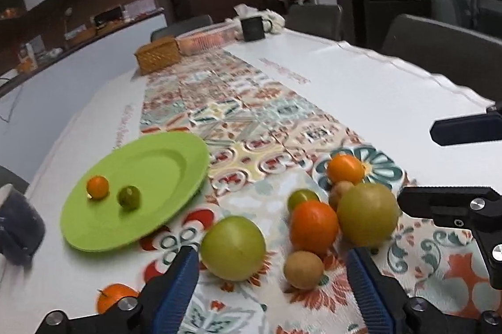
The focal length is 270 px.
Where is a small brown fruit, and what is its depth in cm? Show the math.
Position in the image: (303, 270)
Endpoints: (284, 265), (323, 276)
Apparent size = √((323 - 284)² + (276 - 265)²) = 41 px
Physical size ≈ 2.9 cm
Distance = focal length · physical size / apparent size = 270 · 2.9 / 41 = 19.1 cm
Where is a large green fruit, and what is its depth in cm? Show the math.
Position in the image: (232, 248)
Endpoints: (211, 226), (257, 272)
Apparent size = √((257 - 211)² + (272 - 226)²) = 65 px
Physical size ≈ 4.7 cm
Distance = focal length · physical size / apparent size = 270 · 4.7 / 65 = 19.5 cm
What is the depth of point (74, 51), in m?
1.429
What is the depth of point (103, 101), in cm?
74.7
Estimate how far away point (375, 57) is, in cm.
58.2
